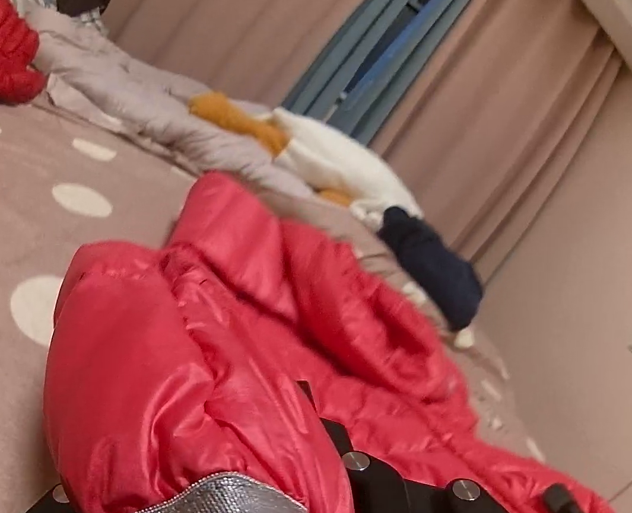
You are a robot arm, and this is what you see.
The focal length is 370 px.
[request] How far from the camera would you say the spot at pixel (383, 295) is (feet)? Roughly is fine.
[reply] 1 ft
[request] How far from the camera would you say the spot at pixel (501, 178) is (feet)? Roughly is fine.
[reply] 5 ft
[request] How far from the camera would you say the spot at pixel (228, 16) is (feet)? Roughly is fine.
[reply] 4 ft
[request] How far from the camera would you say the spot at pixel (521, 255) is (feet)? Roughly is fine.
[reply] 5 ft
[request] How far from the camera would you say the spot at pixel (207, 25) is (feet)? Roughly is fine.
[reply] 4 ft
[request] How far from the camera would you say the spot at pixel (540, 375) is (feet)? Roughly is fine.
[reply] 4 ft
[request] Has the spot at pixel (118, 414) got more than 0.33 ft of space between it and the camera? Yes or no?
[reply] no
